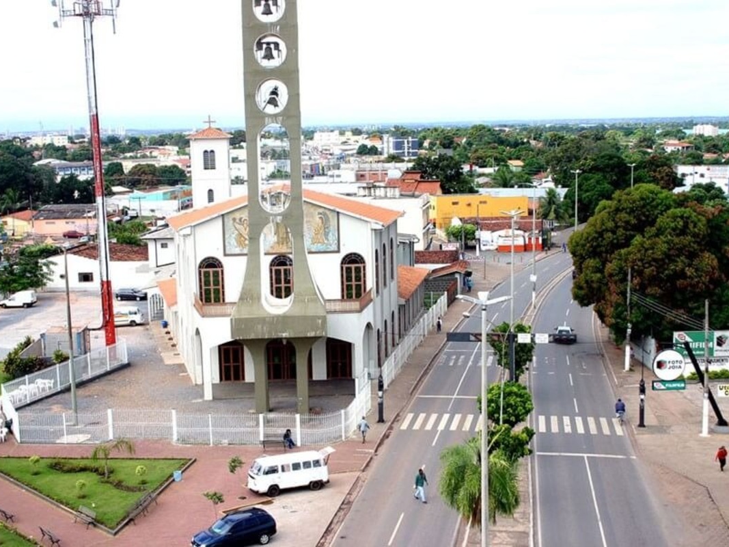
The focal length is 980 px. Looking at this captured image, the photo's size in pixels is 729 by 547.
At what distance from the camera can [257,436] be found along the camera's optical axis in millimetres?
37960

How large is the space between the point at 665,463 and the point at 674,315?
14.2 m

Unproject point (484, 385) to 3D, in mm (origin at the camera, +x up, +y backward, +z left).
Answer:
(-2832, -24797, -3048)

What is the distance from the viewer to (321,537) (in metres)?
29.0

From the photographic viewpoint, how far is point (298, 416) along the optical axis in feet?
123

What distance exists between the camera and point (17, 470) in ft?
116

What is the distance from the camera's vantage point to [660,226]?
4967cm

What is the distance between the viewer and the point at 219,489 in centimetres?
3306

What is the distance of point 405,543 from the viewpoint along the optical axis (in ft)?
93.5

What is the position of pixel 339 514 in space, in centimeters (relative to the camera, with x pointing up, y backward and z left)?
(-762, -3099, 78)

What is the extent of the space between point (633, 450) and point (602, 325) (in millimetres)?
25935

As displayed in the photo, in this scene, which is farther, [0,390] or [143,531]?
[0,390]

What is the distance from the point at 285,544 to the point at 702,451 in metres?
17.3

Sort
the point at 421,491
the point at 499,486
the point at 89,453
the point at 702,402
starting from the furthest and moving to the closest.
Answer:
the point at 702,402, the point at 89,453, the point at 421,491, the point at 499,486

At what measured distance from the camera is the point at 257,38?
4049 cm

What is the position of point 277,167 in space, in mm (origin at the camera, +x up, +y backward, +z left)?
(6827, -63343, 5612)

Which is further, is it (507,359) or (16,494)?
(507,359)

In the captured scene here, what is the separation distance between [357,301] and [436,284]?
92.5 feet

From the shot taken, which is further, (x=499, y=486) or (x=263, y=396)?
(x=263, y=396)

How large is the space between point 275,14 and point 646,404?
23456 millimetres

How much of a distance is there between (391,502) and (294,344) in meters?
11.1

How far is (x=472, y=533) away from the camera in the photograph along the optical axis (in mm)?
29124

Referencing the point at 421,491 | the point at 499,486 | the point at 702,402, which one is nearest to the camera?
the point at 499,486
